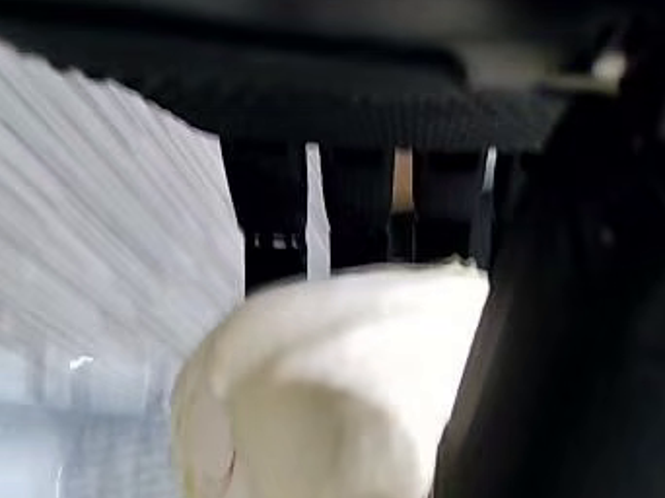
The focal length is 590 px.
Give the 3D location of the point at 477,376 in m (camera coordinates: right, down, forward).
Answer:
(0.016, 0.014, 0.061)

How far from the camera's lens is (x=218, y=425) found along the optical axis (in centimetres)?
11.4

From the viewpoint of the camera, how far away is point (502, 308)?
5.5 centimetres

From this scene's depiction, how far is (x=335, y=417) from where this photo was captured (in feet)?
0.32

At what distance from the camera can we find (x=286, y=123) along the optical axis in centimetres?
8.7

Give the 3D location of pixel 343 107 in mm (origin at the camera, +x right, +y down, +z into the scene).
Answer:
(2, -18, 79)

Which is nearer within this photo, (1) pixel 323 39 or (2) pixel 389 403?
(1) pixel 323 39

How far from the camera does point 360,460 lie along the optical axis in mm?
97

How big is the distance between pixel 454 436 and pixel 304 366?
41mm

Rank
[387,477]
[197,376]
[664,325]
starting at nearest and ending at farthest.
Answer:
[664,325] < [387,477] < [197,376]

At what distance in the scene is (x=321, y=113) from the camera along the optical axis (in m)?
0.08

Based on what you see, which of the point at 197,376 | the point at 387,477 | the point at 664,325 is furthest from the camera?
the point at 197,376

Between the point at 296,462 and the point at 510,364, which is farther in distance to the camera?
the point at 296,462

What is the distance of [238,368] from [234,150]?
0.06 meters

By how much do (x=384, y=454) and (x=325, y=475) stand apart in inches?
0.45

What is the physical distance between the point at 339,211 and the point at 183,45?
9.8 centimetres

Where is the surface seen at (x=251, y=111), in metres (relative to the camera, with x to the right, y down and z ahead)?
(-0.010, -0.018, 0.083)

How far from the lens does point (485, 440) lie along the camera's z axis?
0.06 m

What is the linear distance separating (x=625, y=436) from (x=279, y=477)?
7.1 cm

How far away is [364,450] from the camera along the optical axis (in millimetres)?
97

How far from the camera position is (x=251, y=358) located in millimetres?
110

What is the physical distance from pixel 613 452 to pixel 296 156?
0.354 ft

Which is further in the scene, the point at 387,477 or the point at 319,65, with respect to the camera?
the point at 387,477
